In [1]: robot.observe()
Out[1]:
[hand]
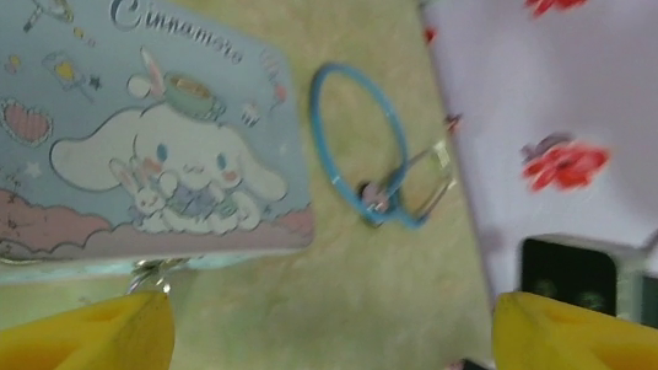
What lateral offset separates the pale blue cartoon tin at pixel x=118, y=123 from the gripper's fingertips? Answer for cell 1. 91 mm to the left
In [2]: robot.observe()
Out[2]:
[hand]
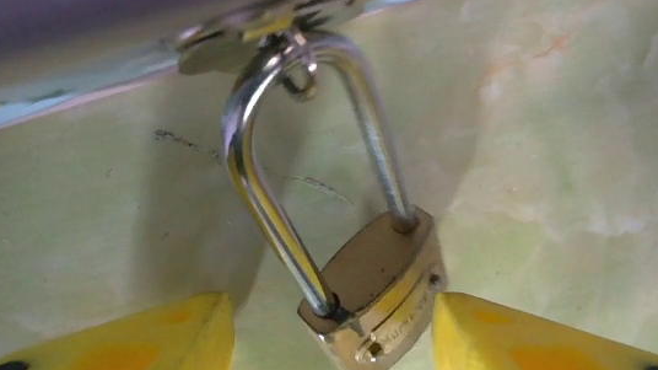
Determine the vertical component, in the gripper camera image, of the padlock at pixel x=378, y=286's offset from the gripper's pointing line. 6 mm up
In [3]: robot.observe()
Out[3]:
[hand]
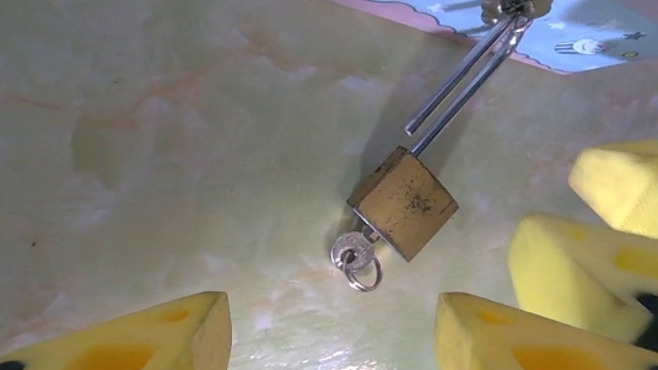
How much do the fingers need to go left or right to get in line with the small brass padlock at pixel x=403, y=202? 22 mm to the right
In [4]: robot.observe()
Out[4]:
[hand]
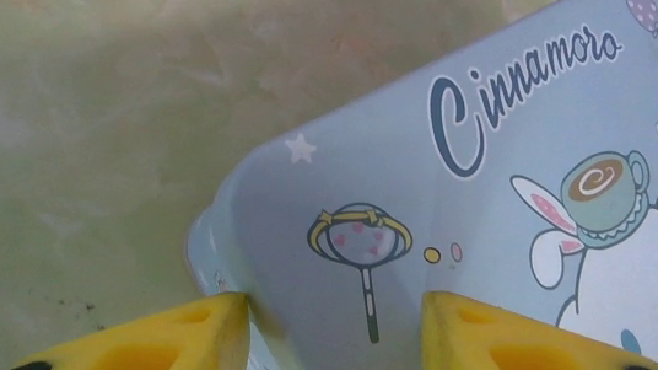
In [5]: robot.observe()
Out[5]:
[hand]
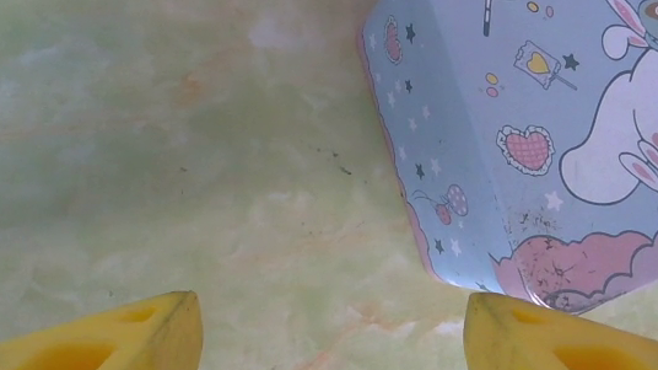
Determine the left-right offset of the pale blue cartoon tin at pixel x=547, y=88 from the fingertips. 67 mm to the right
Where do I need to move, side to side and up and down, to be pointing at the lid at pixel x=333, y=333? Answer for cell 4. 0 mm to the right; 8 mm down
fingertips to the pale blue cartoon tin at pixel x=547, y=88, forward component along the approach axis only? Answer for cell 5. 71 mm
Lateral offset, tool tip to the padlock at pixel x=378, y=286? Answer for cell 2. 8 mm to the right
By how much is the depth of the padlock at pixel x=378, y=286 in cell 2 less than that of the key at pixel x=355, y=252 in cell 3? 74 mm
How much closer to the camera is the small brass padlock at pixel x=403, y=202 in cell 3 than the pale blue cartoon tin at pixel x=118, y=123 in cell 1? 50 mm
